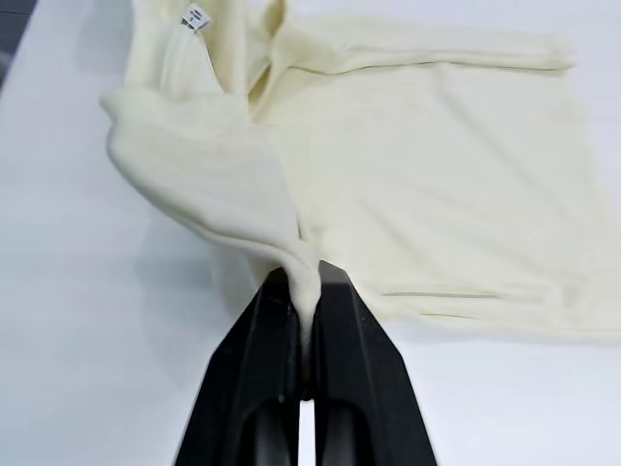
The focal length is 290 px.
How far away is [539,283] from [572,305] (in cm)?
3.1

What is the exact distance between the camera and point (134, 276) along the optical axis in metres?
0.182

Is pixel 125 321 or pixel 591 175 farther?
pixel 591 175

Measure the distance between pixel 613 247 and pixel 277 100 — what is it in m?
0.295

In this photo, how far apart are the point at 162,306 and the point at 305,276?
5.65 inches

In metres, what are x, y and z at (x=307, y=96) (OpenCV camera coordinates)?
(-0.002, -0.119, 0.229)

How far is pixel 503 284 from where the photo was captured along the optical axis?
214 millimetres

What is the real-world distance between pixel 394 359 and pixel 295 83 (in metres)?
0.227

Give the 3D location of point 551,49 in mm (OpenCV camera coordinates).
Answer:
(236, -195, 283)

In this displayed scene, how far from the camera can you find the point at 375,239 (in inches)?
8.22

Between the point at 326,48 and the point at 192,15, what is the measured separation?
0.360ft

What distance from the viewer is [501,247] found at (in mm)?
223

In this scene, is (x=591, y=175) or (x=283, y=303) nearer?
(x=283, y=303)

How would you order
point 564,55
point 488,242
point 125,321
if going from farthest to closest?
point 564,55 > point 488,242 > point 125,321

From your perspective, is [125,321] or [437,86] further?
[437,86]

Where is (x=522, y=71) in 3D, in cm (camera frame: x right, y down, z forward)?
(19.9, -16.6, 27.4)

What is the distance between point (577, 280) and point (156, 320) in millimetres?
300

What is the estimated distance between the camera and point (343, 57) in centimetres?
23.6

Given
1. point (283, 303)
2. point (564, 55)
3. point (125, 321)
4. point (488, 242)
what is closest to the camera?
point (283, 303)

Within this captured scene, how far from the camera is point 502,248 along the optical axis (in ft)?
0.731

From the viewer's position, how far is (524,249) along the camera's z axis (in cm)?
22.4

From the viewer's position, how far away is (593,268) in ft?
0.748

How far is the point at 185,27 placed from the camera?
0.155 m
